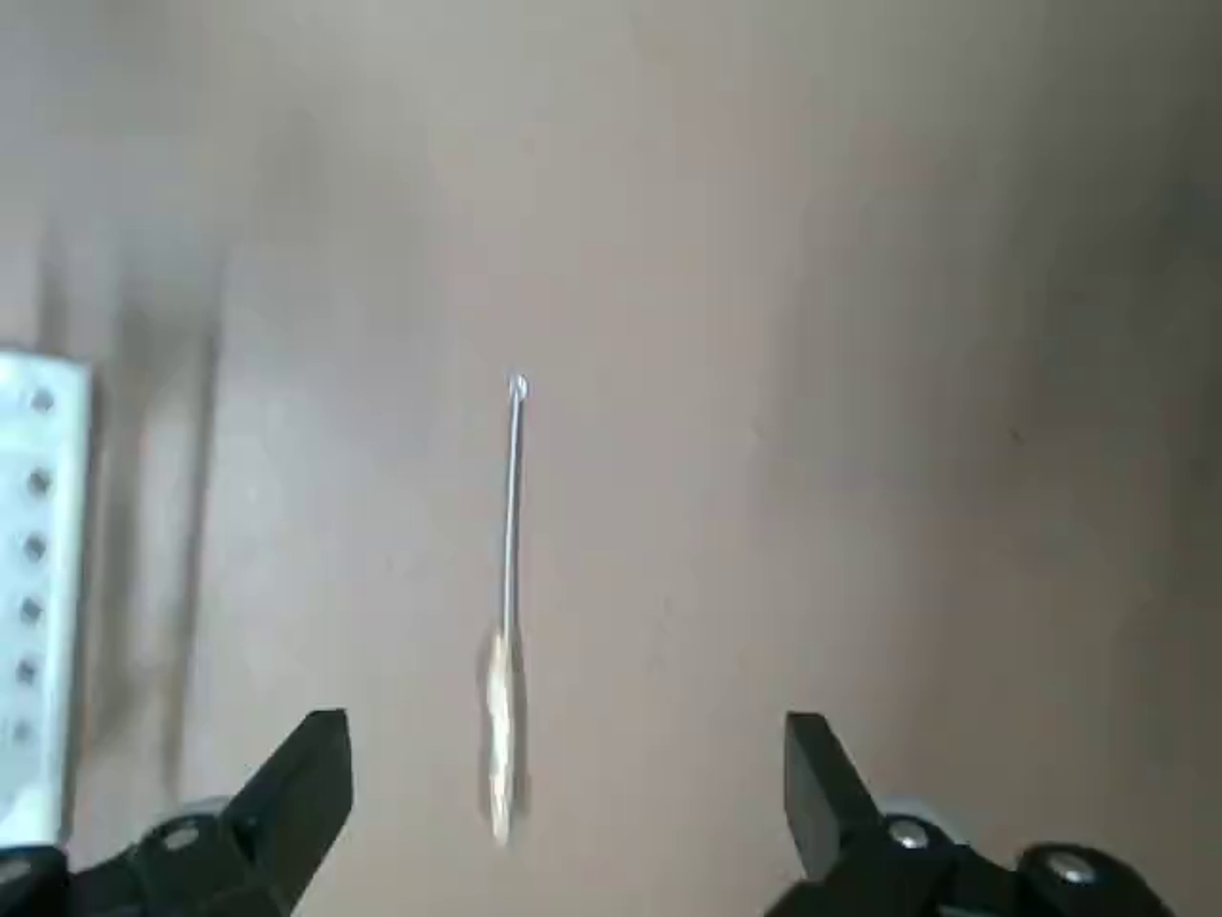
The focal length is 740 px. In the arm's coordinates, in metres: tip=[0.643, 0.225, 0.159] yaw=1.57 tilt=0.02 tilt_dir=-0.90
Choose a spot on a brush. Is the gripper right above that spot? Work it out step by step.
Brush: pixel (512, 575)
Spot straight below the gripper: (599, 548)
Gap right in the image ≈ -0.036 m
Gap up in the image ≈ -0.012 m
Image right, in the arm's axes = (cos(yaw), sin(yaw)) = (cos(1.57), sin(1.57)) = (0.001, 1.000)
Image up, in the arm's axes = (-sin(yaw), cos(yaw)) = (-1.000, 0.001)
Move = gap right × image right + gap up × image up = -0.036 × (0.001, 1.000) + (-0.012) × (-1.000, 0.001) = (0.012, -0.036) m
New position = tip + move = (0.643, 0.225) + (0.012, -0.036) = (0.655, 0.189) m
Length of the move = √(0.012² + (-0.036)²) = 0.038 m
Lined up (within 0.02 m)? 0.038 ≥ 0.02, so no
